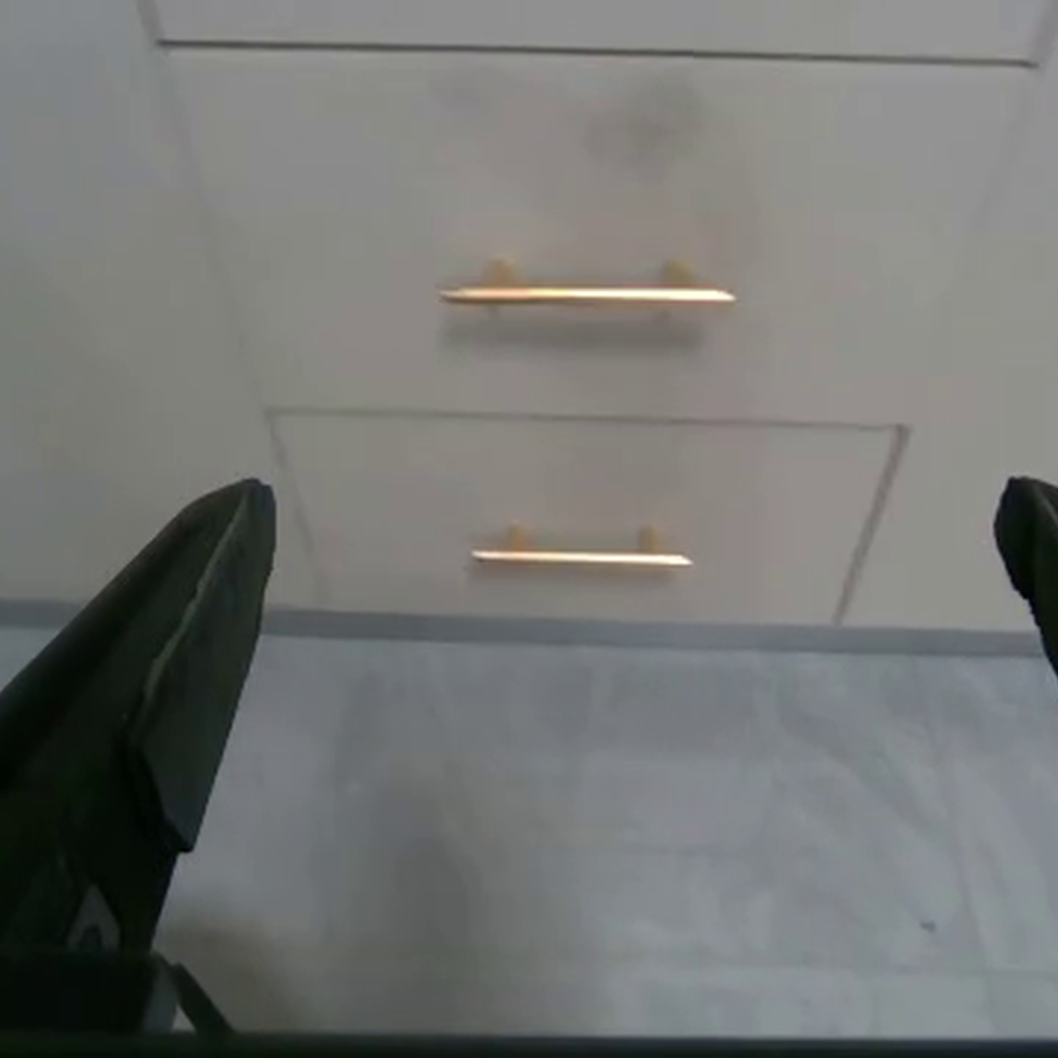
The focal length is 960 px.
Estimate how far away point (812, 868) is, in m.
0.69
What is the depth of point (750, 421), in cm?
56.5
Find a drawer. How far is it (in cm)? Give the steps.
Location: (747, 495)
Endpoints: (304, 511), (862, 527)
Size in pixels = √((862 − 304)² + (527 − 511)²) = 558 px
Actual size ≈ 36.8 cm
Distance from the camera = focal length × actual size / size in pixels = 960 × 36.8 / 558 = 63.3 cm
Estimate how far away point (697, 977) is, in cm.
66.1
